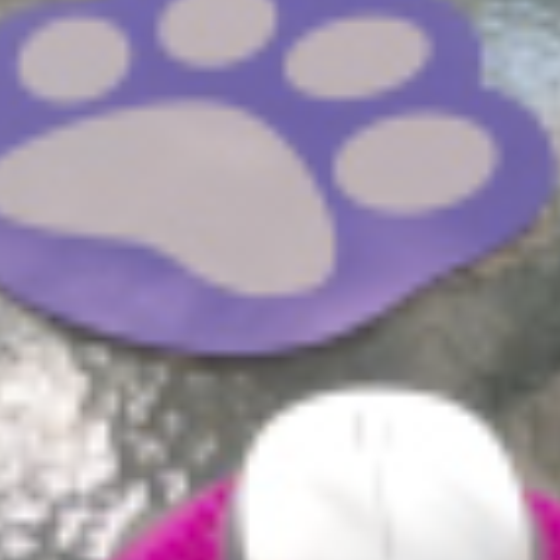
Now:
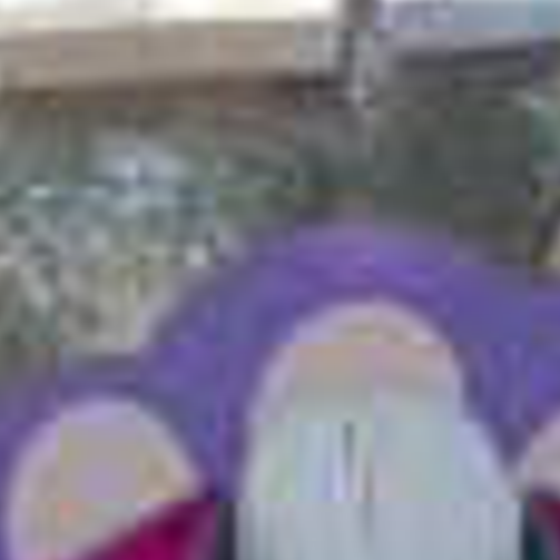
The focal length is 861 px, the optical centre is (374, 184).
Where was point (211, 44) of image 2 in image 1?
out of view
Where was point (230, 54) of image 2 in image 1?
out of view
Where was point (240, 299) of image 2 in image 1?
out of view
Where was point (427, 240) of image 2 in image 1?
out of view
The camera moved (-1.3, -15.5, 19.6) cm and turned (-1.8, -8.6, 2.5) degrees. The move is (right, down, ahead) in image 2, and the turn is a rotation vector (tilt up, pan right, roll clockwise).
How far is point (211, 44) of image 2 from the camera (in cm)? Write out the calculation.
Same point in image 1: out of view, so can't triangulate
Depth by eye ≈ 34.0 cm
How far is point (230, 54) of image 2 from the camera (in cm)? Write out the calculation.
Same point in image 1: out of view, so can't triangulate
Depth by eye ≈ 34.2 cm
